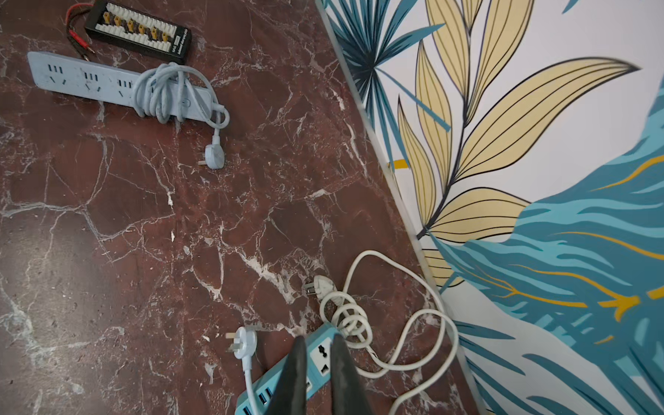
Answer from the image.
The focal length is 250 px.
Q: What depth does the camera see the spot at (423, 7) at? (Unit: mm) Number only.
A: 429
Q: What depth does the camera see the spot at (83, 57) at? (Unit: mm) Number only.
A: 370
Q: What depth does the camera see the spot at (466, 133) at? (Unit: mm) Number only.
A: 418
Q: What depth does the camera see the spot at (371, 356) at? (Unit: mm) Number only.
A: 418
